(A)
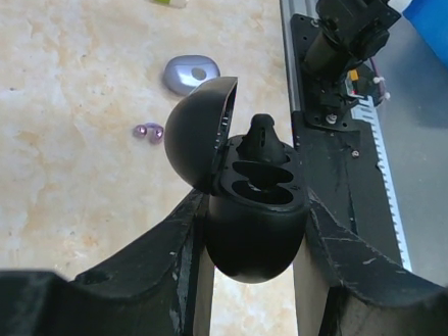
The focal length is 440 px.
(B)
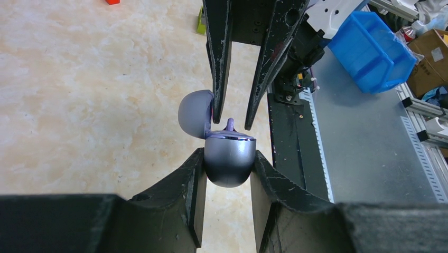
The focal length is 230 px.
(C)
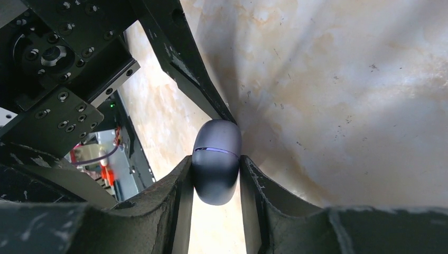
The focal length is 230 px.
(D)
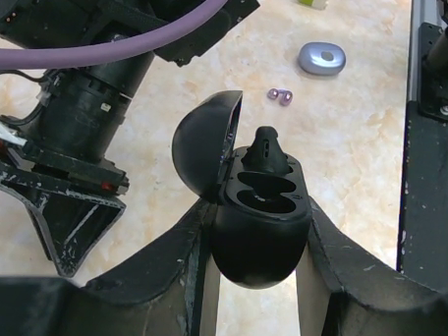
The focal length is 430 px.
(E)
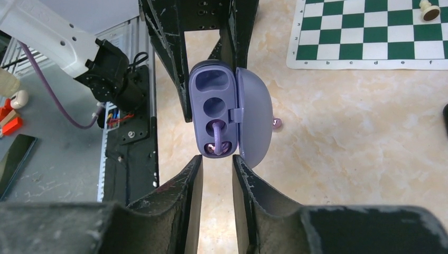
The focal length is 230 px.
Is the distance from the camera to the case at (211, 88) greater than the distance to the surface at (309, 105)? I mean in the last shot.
no
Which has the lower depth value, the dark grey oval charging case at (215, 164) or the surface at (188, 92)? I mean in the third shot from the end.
the dark grey oval charging case at (215, 164)
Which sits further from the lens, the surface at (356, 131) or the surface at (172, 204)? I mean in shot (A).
the surface at (356, 131)
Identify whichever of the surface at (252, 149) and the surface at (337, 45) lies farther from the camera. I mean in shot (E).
the surface at (337, 45)
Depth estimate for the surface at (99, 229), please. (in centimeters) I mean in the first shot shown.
around 39.8 cm
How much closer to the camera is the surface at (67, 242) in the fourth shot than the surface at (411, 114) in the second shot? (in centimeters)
39.4 cm
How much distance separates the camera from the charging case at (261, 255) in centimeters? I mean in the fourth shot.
around 10.2 cm
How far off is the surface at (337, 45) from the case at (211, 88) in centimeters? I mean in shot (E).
around 38.3 cm
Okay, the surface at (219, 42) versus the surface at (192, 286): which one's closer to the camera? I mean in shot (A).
the surface at (192, 286)
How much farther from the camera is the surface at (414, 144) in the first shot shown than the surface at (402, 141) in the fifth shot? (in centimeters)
26.5 cm
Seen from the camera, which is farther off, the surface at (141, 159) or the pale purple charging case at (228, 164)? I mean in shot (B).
the surface at (141, 159)
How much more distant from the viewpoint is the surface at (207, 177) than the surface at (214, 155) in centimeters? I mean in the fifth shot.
around 23.9 cm
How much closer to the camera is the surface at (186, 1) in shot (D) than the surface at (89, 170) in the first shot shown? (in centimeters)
14.5 cm
